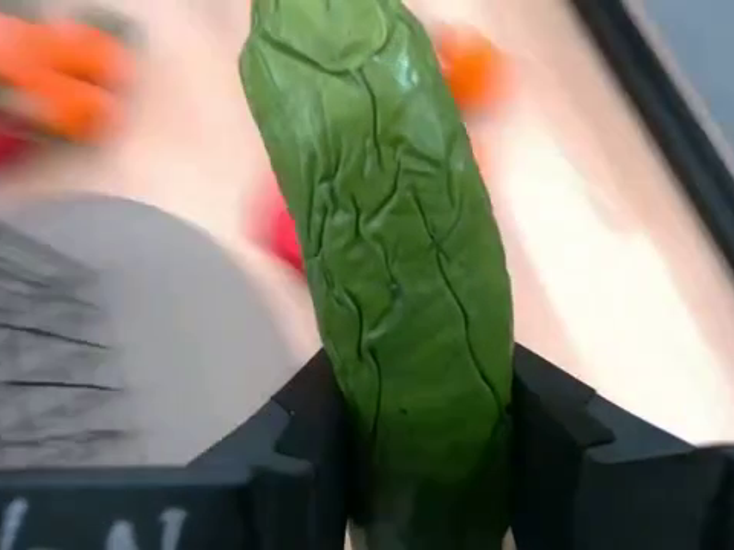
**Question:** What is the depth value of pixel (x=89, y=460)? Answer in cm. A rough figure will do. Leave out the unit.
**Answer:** 34

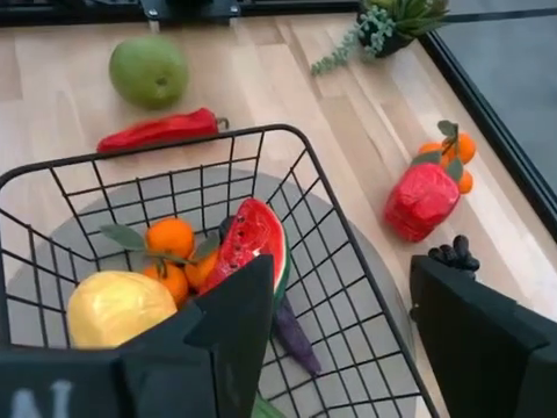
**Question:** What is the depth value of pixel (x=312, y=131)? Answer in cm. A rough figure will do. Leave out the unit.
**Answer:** 49

